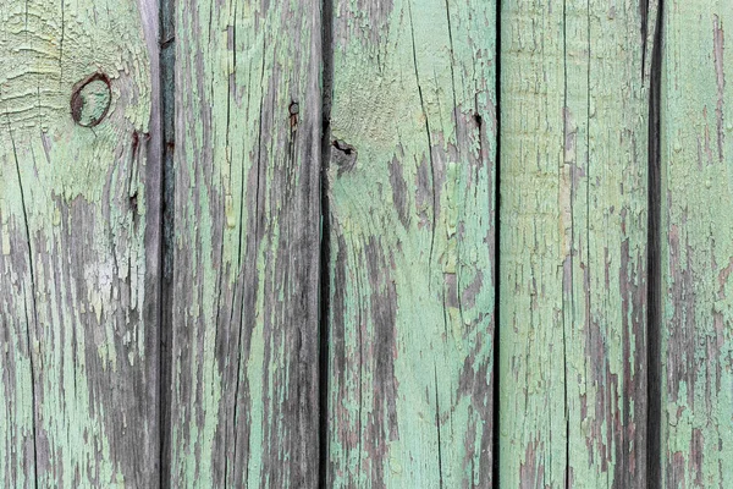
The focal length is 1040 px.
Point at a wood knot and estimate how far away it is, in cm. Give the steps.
Pixel: (91, 100)
Endpoints: (81, 125), (102, 73)
Size in the image = √((102 - 81)² + (125 - 73)²) = 56 px
Physical size ≈ 3.5 cm
Depth = focal length × physical size / size in the image = 1040 × 3.5 / 56 = 65.0 cm
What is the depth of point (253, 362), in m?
0.657
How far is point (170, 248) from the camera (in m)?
0.670
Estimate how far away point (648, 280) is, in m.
0.670
